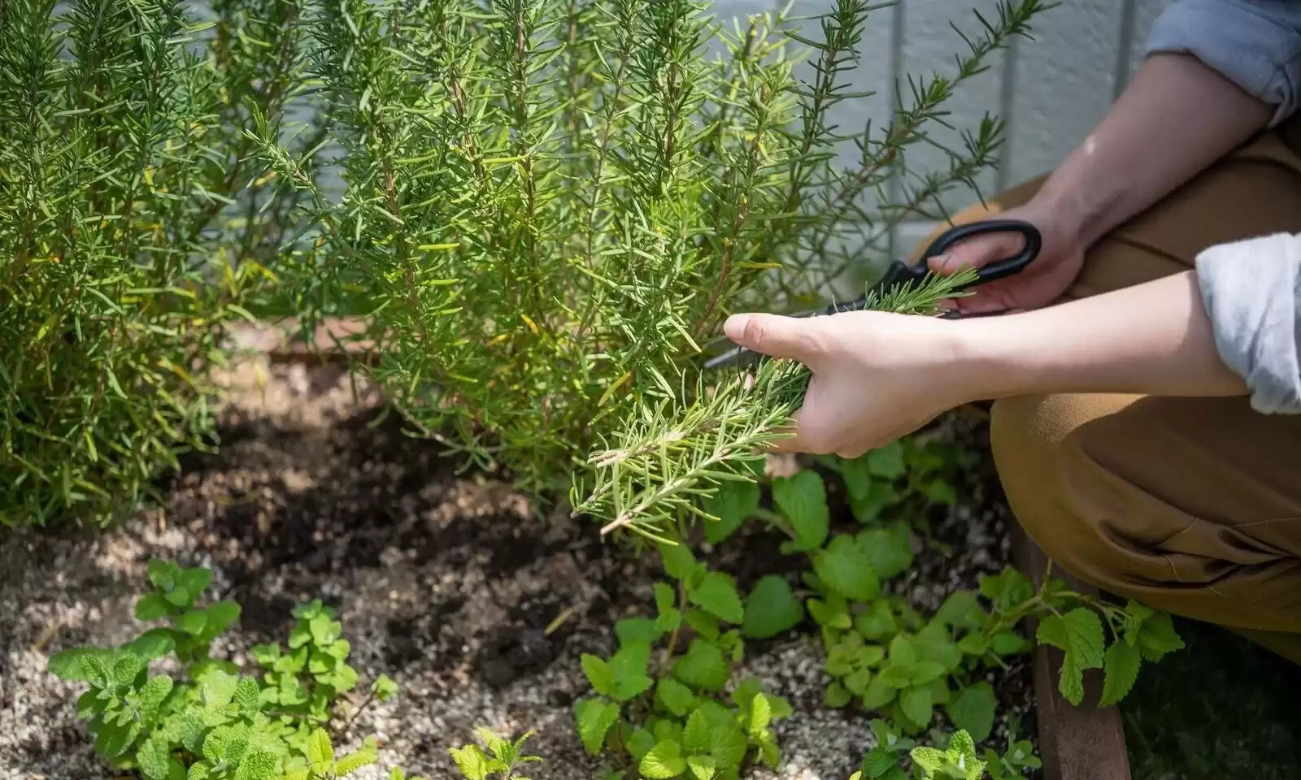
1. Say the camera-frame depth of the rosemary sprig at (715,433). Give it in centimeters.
78.7 cm
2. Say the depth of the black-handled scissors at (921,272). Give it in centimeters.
87.9 cm
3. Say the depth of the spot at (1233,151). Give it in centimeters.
96.1 cm
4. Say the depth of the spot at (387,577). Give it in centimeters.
102.8 cm
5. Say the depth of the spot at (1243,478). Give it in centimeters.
83.8 cm
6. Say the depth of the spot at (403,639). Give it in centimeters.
98.7 cm
